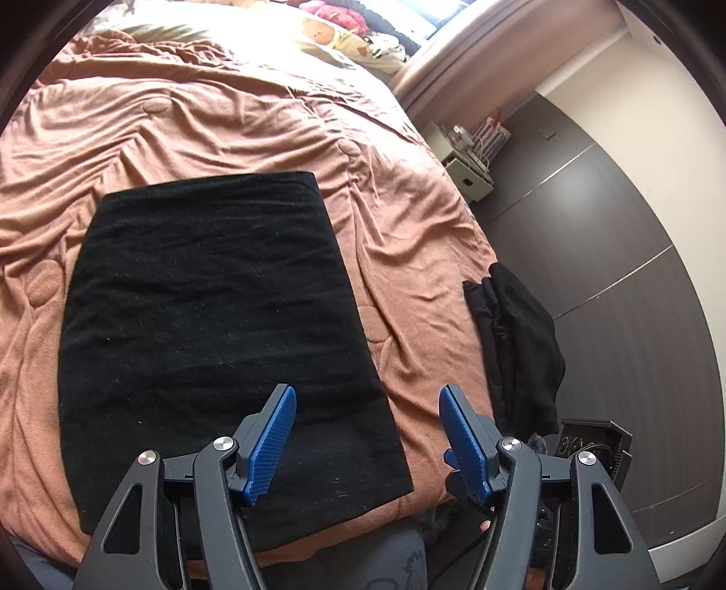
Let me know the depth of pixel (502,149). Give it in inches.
53.1 inches
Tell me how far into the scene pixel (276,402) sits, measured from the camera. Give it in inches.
3.9 inches
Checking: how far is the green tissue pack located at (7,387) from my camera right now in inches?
No green tissue pack in this image
